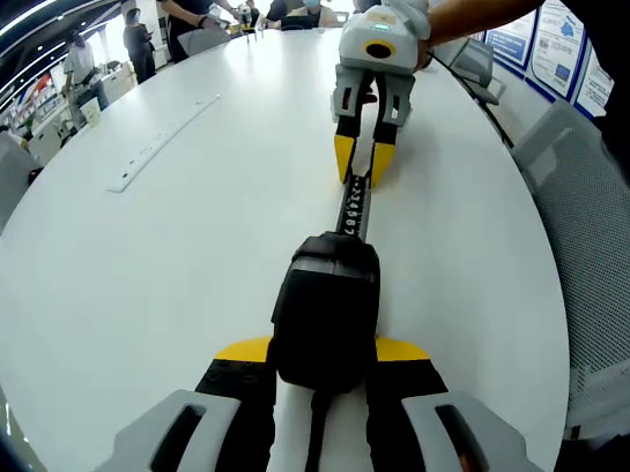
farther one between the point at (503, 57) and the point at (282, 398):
the point at (503, 57)
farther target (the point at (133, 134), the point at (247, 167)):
the point at (133, 134)
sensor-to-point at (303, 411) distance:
13.3cm
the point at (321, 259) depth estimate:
9.8cm
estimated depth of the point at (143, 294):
18.8cm
